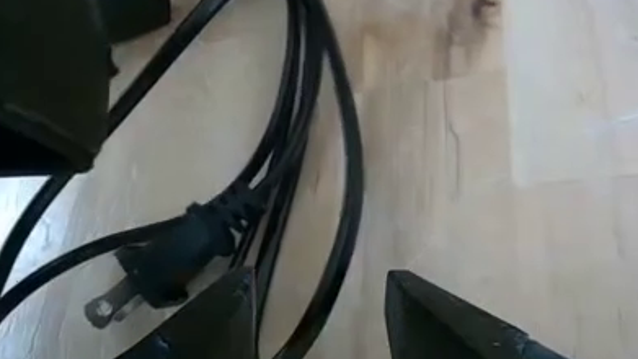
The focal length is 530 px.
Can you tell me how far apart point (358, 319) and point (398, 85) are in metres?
0.066

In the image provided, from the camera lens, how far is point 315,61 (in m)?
0.160

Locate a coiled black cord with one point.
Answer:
[301, 149]

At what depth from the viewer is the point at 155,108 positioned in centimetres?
18.7

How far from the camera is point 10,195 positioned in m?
0.198

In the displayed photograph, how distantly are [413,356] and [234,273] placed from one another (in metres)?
0.036

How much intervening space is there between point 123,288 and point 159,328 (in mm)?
87

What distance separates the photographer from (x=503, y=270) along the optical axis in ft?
0.401

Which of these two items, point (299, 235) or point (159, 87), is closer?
point (299, 235)

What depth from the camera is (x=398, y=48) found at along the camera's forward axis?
0.159 m

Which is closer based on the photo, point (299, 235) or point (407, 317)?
point (407, 317)

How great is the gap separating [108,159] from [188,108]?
1.41 inches

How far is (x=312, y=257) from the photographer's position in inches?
5.48

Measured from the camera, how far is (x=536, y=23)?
14.7 centimetres

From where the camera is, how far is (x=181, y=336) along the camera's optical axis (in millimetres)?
71

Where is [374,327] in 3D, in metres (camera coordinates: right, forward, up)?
(0.013, 0.126, -0.035)

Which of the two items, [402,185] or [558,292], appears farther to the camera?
[402,185]

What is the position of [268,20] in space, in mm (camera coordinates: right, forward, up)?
(-18, 184, 55)
